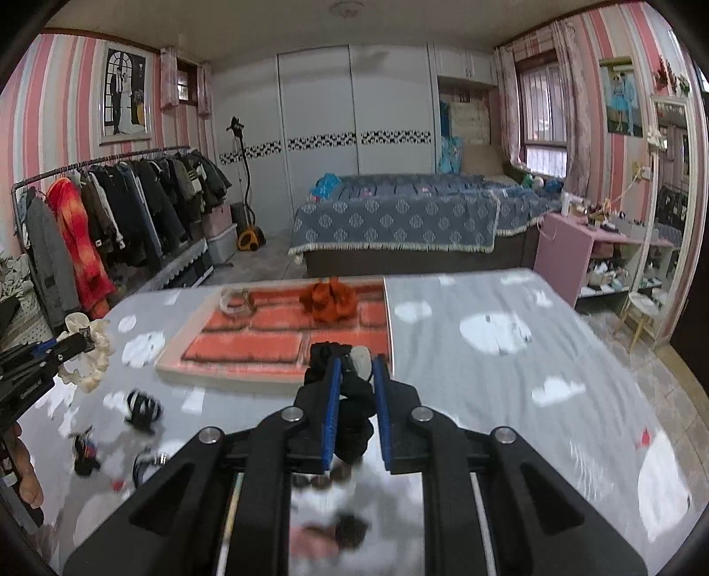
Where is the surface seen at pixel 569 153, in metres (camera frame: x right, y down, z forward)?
(1.898, -1.224, 1.623)

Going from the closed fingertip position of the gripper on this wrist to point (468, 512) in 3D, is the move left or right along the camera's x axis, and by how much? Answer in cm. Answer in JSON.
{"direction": "right", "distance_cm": 2.2}

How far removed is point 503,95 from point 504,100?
0.328ft

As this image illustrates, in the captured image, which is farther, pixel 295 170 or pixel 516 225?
pixel 295 170

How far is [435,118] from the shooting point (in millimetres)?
2930

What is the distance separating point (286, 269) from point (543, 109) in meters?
3.523

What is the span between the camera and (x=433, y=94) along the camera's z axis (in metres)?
2.761

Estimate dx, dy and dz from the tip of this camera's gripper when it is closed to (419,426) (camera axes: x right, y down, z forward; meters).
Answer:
(0.017, 0.001, -0.060)

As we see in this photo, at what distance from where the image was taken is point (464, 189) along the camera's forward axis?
2740 mm

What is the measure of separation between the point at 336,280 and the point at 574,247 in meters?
1.604

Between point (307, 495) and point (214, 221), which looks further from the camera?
point (214, 221)

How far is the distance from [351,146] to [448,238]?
2233 mm

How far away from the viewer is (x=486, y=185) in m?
2.761

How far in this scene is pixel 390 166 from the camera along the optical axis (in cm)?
326.4

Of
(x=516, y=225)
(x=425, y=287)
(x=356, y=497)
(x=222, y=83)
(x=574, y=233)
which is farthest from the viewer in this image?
(x=222, y=83)

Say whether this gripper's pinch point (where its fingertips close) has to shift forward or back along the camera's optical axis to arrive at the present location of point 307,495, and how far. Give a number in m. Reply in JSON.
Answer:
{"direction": "forward", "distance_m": 0.061}

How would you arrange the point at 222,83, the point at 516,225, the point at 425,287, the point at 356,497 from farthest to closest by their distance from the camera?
the point at 222,83 > the point at 516,225 > the point at 425,287 > the point at 356,497

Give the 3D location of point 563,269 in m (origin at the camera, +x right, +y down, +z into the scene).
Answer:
(1.347, -0.142, 1.387)

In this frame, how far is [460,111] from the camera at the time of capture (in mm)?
2922

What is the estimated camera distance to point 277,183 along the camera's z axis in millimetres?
3327

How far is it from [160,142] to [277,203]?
1799mm

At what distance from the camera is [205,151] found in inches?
115.88

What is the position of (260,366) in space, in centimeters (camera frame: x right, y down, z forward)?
(-13.0, 10.3, 34.8)

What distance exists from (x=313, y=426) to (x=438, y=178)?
3.495 m

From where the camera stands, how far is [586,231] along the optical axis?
1.157 metres

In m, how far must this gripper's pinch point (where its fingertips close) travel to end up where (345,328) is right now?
0.285

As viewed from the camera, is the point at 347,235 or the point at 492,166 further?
the point at 492,166
